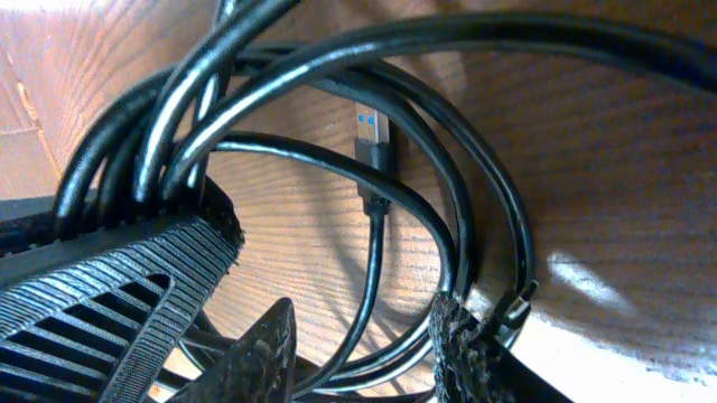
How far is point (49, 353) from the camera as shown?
0.067 metres

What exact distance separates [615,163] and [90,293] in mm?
101

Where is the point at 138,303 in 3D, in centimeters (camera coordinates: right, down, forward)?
(-4.3, 2.1, 7.2)

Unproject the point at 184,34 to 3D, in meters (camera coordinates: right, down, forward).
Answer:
(-0.081, -0.078, 0.170)

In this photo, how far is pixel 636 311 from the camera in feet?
0.244

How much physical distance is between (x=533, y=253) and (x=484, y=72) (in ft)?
0.140

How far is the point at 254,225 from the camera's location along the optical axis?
0.606 ft

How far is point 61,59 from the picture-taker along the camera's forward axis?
375mm

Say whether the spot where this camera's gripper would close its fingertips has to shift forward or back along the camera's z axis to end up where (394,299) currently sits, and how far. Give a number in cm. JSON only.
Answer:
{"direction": "forward", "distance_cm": 3.2}

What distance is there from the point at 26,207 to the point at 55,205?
0.056 ft

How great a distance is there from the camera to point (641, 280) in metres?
0.072

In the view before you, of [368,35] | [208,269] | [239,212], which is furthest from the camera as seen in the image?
[239,212]

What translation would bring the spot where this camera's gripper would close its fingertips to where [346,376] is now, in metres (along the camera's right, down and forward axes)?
(-0.003, 0.029, 0.035)

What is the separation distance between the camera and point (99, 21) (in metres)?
0.251

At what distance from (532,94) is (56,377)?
110 millimetres

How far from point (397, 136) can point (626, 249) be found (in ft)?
0.195

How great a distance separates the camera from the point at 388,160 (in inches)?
4.04

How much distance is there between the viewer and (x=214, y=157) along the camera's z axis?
0.628 feet

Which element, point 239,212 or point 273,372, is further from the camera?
point 239,212

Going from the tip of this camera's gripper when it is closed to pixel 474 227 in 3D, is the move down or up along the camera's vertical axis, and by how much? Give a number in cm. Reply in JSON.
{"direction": "up", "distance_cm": 2.8}

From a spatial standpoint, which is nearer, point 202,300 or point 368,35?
point 368,35

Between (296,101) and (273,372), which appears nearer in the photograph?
(273,372)

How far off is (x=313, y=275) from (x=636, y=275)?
118 millimetres

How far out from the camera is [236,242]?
81 millimetres

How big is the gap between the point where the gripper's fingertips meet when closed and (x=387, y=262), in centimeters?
3.4

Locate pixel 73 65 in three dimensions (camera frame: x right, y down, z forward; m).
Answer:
(-0.272, -0.130, 0.347)

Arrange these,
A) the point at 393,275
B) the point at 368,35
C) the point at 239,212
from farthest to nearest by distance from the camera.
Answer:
the point at 239,212 → the point at 393,275 → the point at 368,35
